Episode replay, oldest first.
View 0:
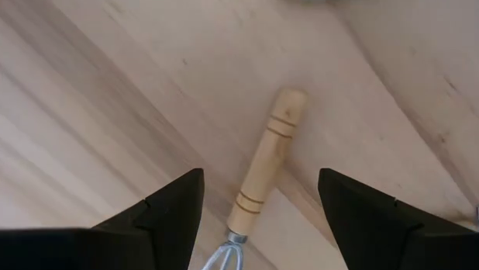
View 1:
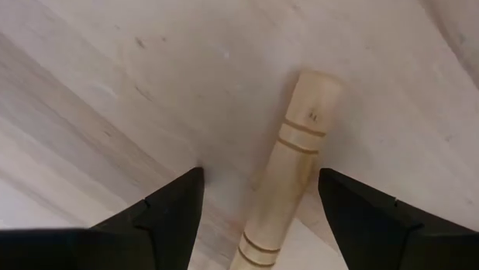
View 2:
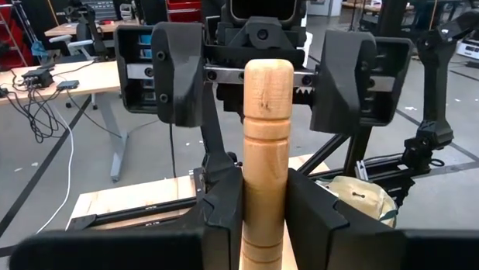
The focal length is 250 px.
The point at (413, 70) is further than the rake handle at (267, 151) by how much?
3.940 m
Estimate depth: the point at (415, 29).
4.730 m
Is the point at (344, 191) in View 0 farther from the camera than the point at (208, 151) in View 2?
No
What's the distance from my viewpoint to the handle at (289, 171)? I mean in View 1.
0.093 m
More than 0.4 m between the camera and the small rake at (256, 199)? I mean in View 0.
No
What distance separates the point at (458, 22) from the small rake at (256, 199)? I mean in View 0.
0.155 m
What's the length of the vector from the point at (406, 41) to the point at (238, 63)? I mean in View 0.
0.099 m
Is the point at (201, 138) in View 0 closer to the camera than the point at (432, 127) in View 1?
No
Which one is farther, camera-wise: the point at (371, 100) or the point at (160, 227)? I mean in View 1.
The point at (371, 100)
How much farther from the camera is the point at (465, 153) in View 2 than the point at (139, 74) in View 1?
2.082 m
